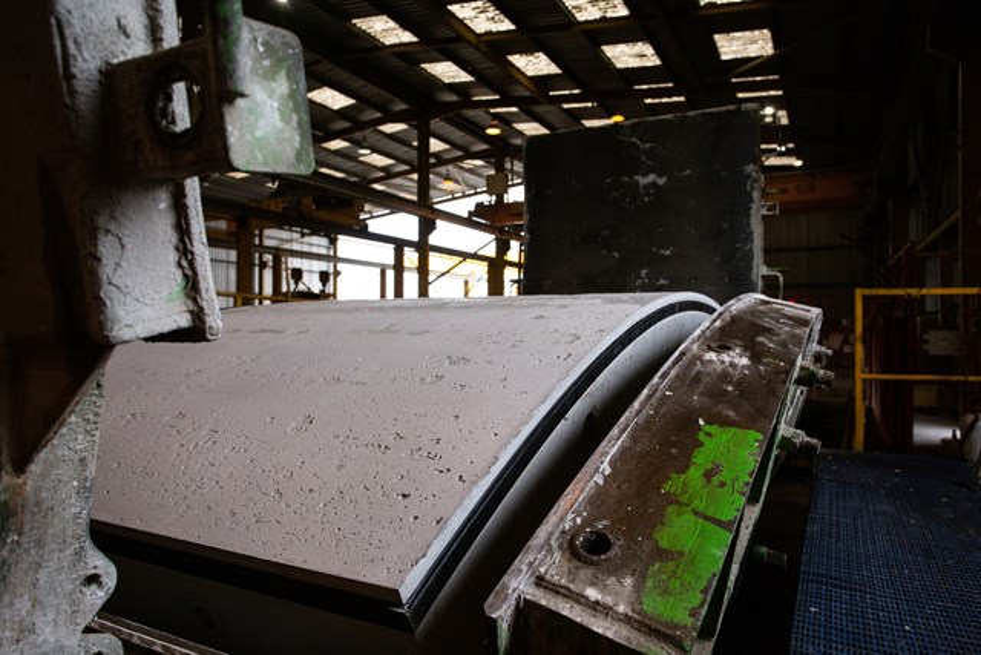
Give me the depth of the circular hole in metal at column 175, row 106. Use a full sentence. Looking through the camera, the circular hole in metal at column 175, row 106 is about 87 cm away.
wondering how long the circular hole in metal at column 175, row 106 is
Use a full sentence. From one end to the other, the circular hole in metal at column 175, row 106 is roughly 8 cm.
Tell me the width of the circular hole in metal at column 175, row 106 in the real world. Use a full sentence. The circular hole in metal at column 175, row 106 is roughly 6 cm across.
